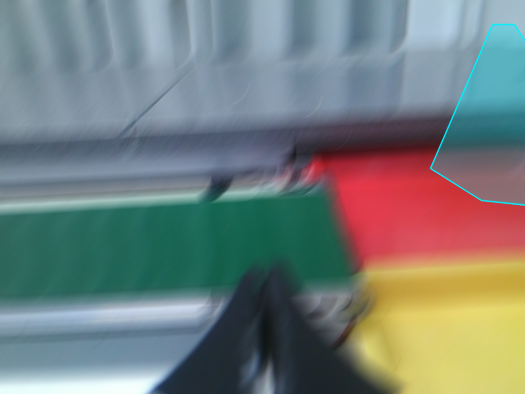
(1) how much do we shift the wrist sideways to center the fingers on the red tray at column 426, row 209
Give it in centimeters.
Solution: right: 19.9 centimeters
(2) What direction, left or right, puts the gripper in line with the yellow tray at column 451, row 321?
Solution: right
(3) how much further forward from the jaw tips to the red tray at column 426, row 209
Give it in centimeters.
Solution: approx. 34.4 centimeters
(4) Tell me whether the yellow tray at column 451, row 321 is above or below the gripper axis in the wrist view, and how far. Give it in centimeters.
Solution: down: 14.3 centimeters
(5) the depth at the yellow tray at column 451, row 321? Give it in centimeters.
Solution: approx. 32.5 centimeters
